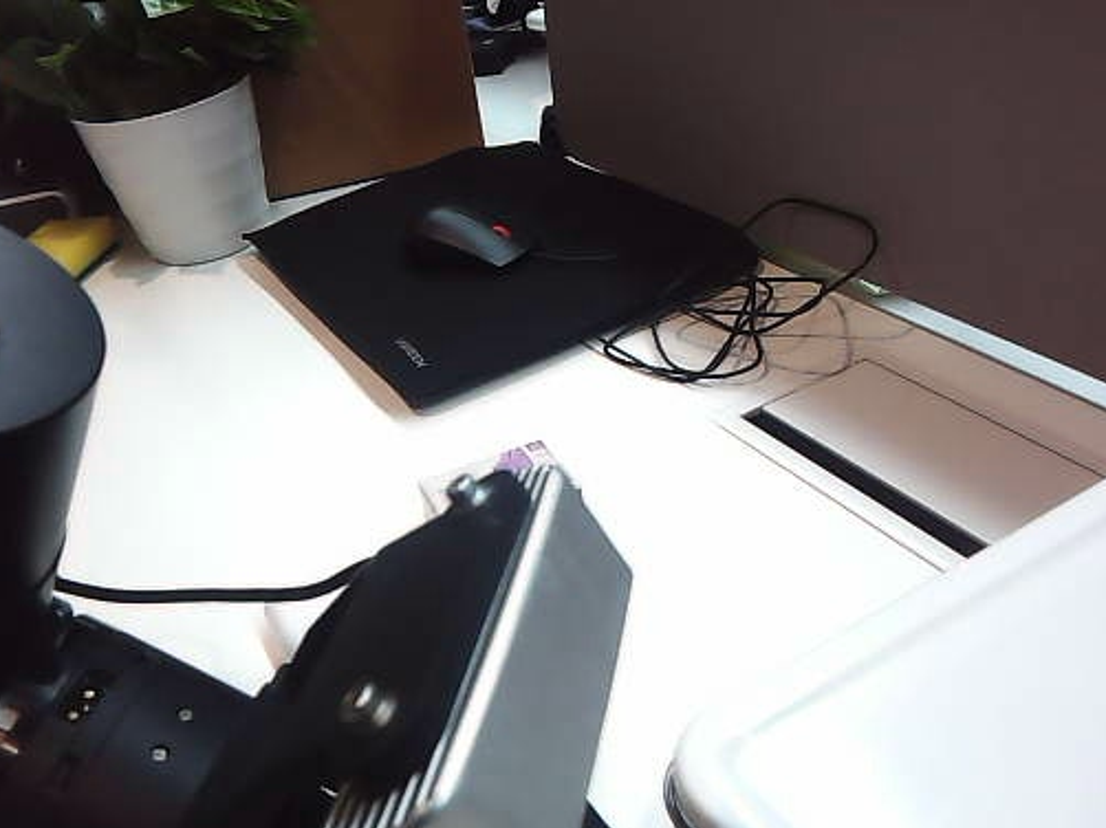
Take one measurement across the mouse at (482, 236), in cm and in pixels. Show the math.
Real size ≈ 9.2 cm
Edges: (410, 229), (529, 242)
Size in pixels = √((529 − 410)² + (242 − 229)²) = 120 px
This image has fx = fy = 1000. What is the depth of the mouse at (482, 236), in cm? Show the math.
Depth = focal length × real size / size in pixels = 1000 × 9.2 / 120 = 76.7 cm
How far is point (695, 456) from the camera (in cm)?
56.2
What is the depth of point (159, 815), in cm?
18.1
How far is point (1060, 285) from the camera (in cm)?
51.1
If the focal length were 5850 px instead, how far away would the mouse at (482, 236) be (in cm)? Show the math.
Depth = focal length × real size / size in pixels = 5850 × 9.2 / 120 = 448.5 cm
